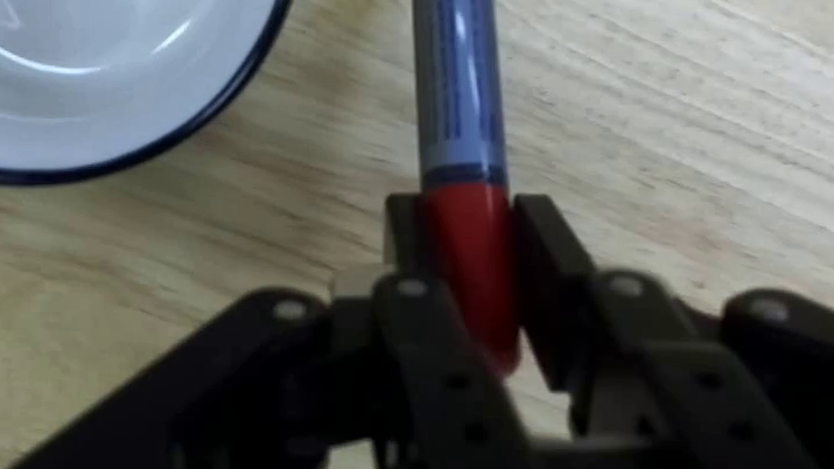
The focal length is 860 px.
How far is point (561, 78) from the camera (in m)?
0.255
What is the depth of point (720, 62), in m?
0.263
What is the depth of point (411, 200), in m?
0.162
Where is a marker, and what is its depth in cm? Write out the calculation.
Position in the image: (458, 84)
Opposite edges: (417, 104), (501, 97)
Apparent size = √((501 - 417)² + (104 - 97)²) = 84 px
Real size ≈ 1.7 cm
Depth = focal length · real size / apparent size = 860 · 1.7 / 84 = 17.4 cm
